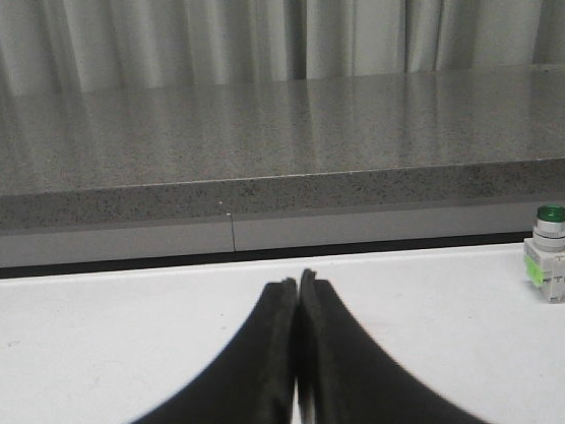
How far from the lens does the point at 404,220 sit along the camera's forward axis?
53.7cm

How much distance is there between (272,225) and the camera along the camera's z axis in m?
0.539

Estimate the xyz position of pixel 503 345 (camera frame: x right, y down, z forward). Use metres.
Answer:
(0.174, 0.105, 0.394)

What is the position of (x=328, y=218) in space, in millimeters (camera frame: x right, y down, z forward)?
(50, 7, 535)

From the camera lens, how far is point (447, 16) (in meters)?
1.028

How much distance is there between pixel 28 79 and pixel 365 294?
978 mm

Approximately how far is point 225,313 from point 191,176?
0.152m

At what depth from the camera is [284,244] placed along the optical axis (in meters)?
0.554

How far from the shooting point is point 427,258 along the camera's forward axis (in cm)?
52.5

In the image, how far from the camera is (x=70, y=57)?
43.48 inches

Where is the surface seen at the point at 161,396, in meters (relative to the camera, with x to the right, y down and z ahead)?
(-0.089, 0.135, 0.376)

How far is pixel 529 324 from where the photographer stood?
412 millimetres

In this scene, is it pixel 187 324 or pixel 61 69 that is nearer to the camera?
pixel 187 324

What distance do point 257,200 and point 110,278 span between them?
0.585ft

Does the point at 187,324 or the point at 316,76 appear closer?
the point at 187,324

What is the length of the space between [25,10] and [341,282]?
38.00 inches

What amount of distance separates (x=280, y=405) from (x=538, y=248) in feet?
1.368

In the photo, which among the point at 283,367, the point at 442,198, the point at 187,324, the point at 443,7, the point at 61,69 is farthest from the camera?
the point at 61,69

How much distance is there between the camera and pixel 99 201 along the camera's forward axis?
0.520m

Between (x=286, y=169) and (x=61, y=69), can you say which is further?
(x=61, y=69)

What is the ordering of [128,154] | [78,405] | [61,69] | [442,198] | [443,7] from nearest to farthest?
[78,405]
[442,198]
[128,154]
[443,7]
[61,69]

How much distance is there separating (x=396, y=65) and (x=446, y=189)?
0.630m

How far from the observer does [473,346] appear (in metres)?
0.396
